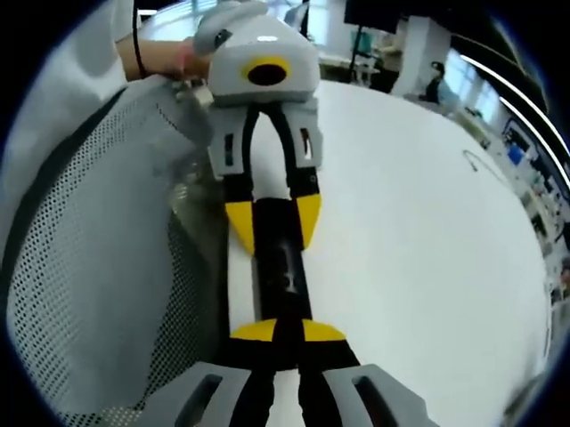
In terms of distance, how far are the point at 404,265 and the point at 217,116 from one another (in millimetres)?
220

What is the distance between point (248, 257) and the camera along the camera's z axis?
0.16 metres

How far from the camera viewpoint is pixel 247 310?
0.456 ft

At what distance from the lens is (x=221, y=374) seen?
0.154ft

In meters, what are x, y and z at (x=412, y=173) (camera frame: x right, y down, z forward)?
(0.208, -0.092, 0.249)

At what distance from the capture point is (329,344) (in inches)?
2.79

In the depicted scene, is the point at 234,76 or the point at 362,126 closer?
the point at 234,76

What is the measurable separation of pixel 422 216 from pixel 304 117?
0.633ft

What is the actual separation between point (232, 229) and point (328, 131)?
24.0cm

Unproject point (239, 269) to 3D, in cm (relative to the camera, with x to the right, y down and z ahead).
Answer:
(-4.0, 3.5, 15.7)

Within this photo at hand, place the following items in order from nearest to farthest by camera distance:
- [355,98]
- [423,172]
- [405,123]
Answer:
[423,172] → [405,123] → [355,98]

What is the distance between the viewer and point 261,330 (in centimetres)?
8.7

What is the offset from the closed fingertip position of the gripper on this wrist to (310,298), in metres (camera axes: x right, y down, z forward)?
(0.009, 0.002, 0.019)

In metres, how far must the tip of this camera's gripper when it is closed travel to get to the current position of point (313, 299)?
0.02

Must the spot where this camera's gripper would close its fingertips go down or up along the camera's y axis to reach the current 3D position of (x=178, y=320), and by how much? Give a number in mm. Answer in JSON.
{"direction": "down", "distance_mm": 24}

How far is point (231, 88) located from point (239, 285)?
15.0cm

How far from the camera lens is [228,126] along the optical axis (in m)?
0.13

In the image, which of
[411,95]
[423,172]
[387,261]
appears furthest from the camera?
[411,95]

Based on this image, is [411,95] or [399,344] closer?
[399,344]

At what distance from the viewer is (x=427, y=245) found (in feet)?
0.58

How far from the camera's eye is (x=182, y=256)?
0.554 ft

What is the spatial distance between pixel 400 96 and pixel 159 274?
424.5cm

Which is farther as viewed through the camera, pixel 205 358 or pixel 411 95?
pixel 411 95

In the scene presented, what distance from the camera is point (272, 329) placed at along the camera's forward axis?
0.298 feet

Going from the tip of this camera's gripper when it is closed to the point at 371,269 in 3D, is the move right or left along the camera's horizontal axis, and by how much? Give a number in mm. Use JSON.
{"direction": "right", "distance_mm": 69}

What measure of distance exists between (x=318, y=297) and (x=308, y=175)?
0.325 feet

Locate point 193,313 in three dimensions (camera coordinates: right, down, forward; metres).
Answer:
(-0.083, 0.077, 0.144)
